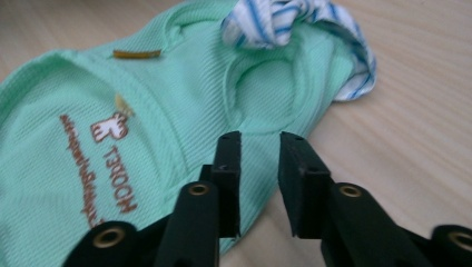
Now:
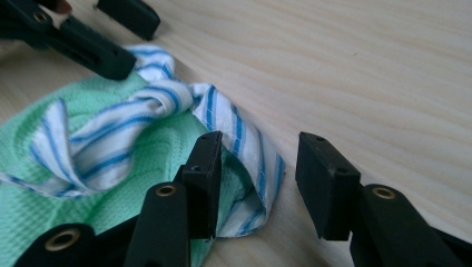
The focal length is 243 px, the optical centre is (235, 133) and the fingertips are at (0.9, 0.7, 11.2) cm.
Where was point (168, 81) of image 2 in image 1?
out of view
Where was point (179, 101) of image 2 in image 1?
[309, 5]
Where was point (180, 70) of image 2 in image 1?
out of view
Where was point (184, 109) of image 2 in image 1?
[310, 13]
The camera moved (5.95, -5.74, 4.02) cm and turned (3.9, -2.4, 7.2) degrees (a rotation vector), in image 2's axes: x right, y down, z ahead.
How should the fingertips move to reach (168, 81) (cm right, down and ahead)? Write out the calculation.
In image 1: out of view, so can't triangulate
Depth by eye ~ 11.0 cm
Right of the camera = (x - centre x) * depth / focal length = (168 - 235) * 11.0 / 243 = -3.0 cm
Down from the camera = (y - centre y) * depth / focal length = (81 - 133) * 11.0 / 243 = -2.4 cm
Offset = (right, down, depth) - fingertips = (-3.0, -2.4, 11.0) - (0.9, 0.7, 11.2) = (-3.9, -3.1, -0.2) cm
Between the fingers? no
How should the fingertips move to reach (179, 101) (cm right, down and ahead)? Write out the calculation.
In image 1: (309, 5)
Lens distortion: small
Without the rotation = (309, 5) rotated by (-3.9, 2.4, -7.2) degrees = (302, 15)
Disparity in x = 302 - 179 = 123 px
Pixels from centre = 302 - 235 = 67 px
Depth = (focal length * move right - pixels from centre * move ahead) / disparity = (243 * 5.95 - 67 * 4.02) / 123 = (1445.85 - 269.34) / 123 = 1176.51 / 123 = 9.6 cm
Right of the camera = (x - centre x) * depth / focal length = (179 - 235) * 9.6 / 243 = -2.2 cm
Down from the camera = (y - centre y) * depth / focal length = (101 - 133) * 9.6 / 243 = -1.3 cm
Offset = (right, down, depth) - fingertips = (-2.2, -1.3, 9.6) - (0.9, 0.7, 11.2) = (-3.1, -2.0, -1.6) cm
Between the fingers? no
